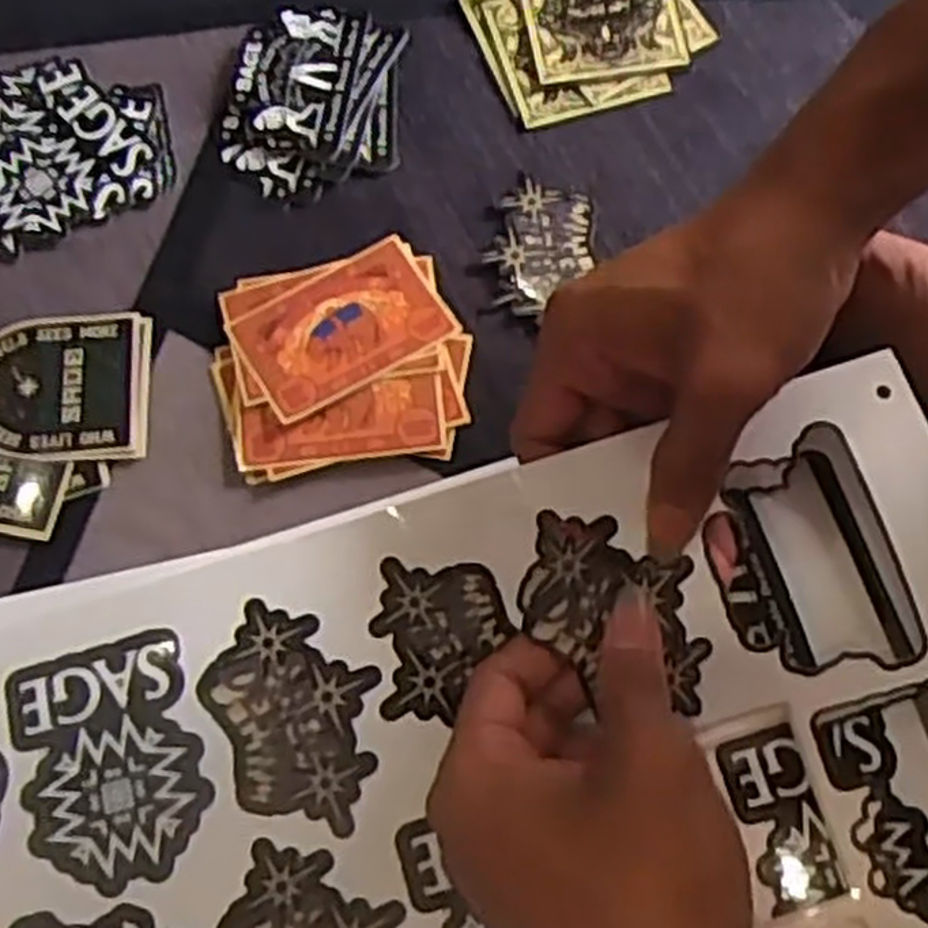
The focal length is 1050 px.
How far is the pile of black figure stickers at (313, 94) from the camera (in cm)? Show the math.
Edge pixels: (296, 8), (296, 204)
Real size ~ 8.4 cm
Size in the image = 204 - 8 = 196 px
Depth = focal length * real size / size in the image = 1050 * 8.4 / 196 = 45.0 cm
